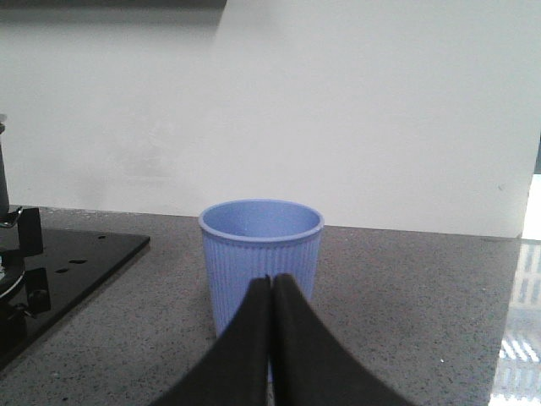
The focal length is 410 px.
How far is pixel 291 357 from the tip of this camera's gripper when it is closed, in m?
0.043

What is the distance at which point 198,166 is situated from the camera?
56.7cm

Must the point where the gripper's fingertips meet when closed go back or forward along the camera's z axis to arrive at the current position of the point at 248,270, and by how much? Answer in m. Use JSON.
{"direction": "forward", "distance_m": 0.122}

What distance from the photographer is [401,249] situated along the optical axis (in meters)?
0.488

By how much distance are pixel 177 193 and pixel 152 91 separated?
0.460 feet

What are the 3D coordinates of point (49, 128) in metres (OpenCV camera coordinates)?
(-0.312, -0.091, 0.581)

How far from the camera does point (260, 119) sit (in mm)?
536

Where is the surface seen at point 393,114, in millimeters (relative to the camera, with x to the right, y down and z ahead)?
(147, -98, 510)

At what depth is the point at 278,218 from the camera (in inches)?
11.99

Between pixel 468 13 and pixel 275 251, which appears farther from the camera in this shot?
pixel 468 13

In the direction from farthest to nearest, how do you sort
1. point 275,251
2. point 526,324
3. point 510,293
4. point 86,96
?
point 86,96
point 510,293
point 526,324
point 275,251

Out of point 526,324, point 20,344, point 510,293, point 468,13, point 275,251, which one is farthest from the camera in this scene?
point 468,13

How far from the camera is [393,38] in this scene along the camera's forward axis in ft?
1.592

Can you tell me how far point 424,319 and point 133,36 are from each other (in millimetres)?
467

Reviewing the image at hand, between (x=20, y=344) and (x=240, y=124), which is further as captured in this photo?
(x=240, y=124)

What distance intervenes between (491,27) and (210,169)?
377 millimetres

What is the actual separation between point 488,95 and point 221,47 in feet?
1.062

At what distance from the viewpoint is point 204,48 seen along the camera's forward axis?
521 millimetres

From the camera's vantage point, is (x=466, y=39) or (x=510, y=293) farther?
(x=466, y=39)

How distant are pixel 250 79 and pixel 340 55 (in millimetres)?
114

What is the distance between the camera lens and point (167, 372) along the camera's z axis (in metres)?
0.278

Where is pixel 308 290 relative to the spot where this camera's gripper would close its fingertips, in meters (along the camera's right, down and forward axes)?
(0.022, 0.030, 0.150)

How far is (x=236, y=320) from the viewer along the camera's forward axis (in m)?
0.087

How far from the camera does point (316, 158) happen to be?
0.541m

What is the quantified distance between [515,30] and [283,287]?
1.607ft

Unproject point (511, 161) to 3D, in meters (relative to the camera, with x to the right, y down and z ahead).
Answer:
(0.288, -0.039, 0.505)

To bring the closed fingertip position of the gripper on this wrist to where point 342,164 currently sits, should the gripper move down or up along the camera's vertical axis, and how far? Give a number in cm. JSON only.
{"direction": "up", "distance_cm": 7.0}
